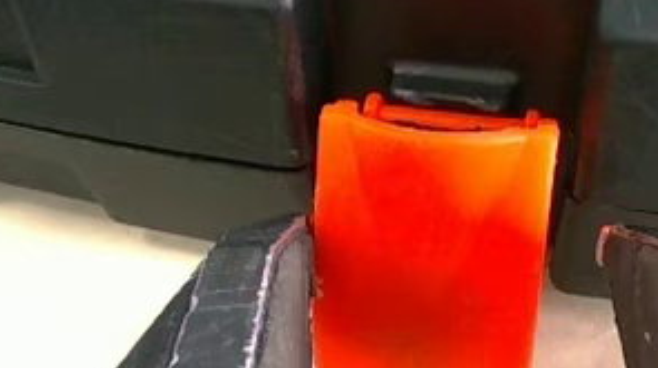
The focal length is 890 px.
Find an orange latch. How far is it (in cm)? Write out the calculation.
Position in the image: (429, 197)
Endpoints: (316, 236), (542, 261)
Span in the image = sqrt((542 - 316)^2 + (261 - 236)^2) = 227 px
Physical span ≈ 2.8 cm
Distance from the camera = focal length * physical span / span in the image = 890 * 2.8 / 227 = 11.0 cm
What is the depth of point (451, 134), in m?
0.106
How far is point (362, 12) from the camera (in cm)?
11.4
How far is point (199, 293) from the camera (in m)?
0.081
